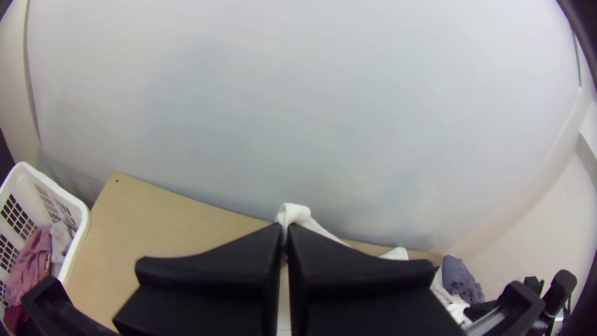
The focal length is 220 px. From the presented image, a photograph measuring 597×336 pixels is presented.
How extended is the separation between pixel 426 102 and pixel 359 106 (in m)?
0.141

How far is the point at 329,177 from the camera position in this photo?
0.451 m

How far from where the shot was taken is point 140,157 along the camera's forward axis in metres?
0.391

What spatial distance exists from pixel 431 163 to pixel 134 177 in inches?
28.27

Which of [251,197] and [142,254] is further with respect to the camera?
[251,197]

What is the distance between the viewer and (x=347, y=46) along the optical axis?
0.263 metres

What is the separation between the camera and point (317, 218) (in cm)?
55.1

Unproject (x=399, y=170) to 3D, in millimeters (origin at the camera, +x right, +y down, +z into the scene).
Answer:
(266, -4, 442)

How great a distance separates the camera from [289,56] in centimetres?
27.6

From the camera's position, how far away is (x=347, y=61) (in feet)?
0.916

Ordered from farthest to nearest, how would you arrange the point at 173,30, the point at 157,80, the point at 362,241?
the point at 362,241 > the point at 157,80 > the point at 173,30

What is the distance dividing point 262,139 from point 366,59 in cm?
22.4

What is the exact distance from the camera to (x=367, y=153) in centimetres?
40.8

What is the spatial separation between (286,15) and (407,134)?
1.028ft

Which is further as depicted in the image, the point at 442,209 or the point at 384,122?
the point at 442,209

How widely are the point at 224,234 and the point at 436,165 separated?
0.528 meters

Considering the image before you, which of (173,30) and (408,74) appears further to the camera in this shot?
(408,74)

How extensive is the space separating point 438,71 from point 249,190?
0.453 meters

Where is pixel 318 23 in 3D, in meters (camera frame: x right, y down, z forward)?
(0.048, -0.202, 0.239)

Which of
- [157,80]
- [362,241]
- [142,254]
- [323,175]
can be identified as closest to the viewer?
[157,80]

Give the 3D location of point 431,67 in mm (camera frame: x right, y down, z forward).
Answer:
(254, -179, 270)

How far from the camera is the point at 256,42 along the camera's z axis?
25.8cm

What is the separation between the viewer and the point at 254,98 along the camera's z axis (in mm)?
322
